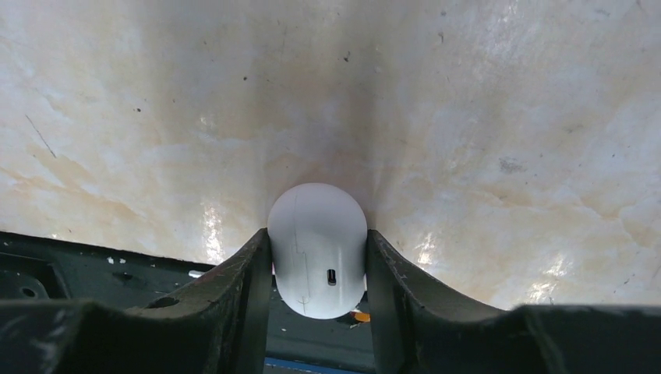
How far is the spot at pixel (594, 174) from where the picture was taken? approx. 126 millimeters
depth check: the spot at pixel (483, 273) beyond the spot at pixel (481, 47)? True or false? true
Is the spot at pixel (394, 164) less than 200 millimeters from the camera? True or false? true
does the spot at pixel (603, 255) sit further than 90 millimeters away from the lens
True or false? true
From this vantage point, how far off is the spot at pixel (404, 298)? approx. 80 millimeters
